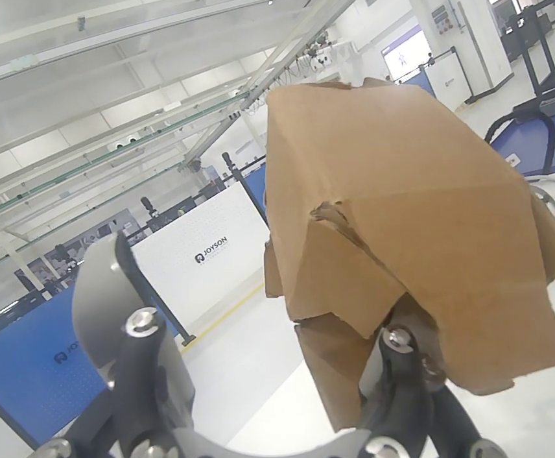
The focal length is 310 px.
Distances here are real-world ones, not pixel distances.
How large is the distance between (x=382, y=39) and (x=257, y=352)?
6.29m

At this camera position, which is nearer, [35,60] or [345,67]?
[35,60]

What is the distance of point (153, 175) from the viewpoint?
6.09 m

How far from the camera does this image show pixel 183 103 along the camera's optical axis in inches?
255.41

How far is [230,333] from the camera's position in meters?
2.85

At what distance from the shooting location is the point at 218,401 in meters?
1.95

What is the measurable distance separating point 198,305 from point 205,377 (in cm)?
105.7

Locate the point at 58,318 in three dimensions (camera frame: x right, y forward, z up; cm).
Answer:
(-199.5, 266.9, -80.8)

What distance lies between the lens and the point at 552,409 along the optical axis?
0.33 metres

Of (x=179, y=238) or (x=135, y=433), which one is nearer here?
(x=135, y=433)

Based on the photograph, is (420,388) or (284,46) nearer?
(420,388)

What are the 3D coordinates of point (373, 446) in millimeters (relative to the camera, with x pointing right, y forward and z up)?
(19, 57, -43)

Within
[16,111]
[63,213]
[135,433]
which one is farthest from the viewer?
[63,213]

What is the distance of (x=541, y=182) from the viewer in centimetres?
23.8

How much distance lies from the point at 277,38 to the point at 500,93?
441.0 centimetres

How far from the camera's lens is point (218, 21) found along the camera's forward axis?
6.06 m

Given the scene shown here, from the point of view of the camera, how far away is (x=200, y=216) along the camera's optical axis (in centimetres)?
338.5

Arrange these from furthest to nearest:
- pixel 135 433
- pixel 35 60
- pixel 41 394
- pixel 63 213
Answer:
1. pixel 63 213
2. pixel 35 60
3. pixel 41 394
4. pixel 135 433

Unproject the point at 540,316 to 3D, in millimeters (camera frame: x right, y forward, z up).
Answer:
(78, 87, -26)

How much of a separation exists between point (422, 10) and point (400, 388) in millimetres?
6623

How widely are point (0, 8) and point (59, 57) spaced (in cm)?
76.0

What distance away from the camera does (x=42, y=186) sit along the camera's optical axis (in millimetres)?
5228

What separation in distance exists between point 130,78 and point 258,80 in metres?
2.61
